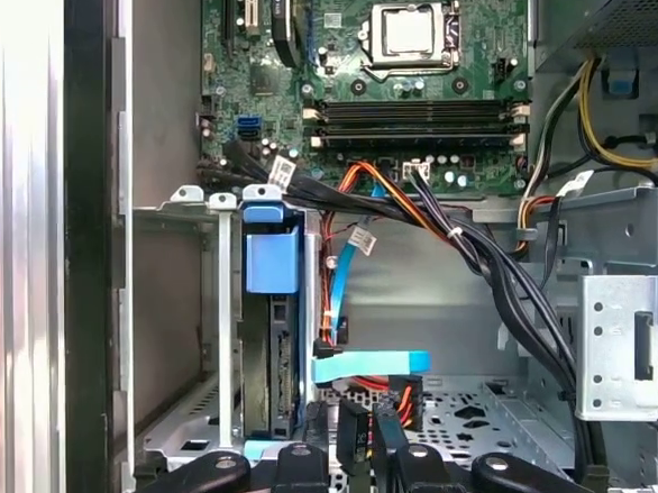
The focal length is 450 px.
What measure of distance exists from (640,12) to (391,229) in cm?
20.0

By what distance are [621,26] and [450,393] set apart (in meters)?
0.267

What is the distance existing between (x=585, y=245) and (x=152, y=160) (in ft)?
0.814

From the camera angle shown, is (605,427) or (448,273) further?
(448,273)

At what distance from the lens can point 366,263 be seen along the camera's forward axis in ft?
1.152

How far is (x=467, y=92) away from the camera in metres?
0.328

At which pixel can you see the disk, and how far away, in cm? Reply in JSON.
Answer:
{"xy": [280, 381], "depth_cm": 20.4}

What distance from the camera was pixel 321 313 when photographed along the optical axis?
0.263 meters

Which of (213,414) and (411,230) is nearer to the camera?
(213,414)

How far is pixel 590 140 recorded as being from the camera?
29.6 centimetres

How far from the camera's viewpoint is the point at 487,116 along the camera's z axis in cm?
32.0

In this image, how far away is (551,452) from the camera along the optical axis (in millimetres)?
229

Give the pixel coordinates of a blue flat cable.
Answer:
(369, 366)

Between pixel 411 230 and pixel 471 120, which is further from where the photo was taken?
pixel 411 230

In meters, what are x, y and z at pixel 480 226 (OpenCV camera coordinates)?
(0.115, -0.015, 0.339)

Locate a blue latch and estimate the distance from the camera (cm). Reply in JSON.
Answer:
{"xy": [272, 259], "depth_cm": 19.7}

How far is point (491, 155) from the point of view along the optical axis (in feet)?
1.076

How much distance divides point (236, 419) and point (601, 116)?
33.0 cm

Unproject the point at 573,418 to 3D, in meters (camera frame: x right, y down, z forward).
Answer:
(0.116, 0.081, 0.210)

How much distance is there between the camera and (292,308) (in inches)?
8.04
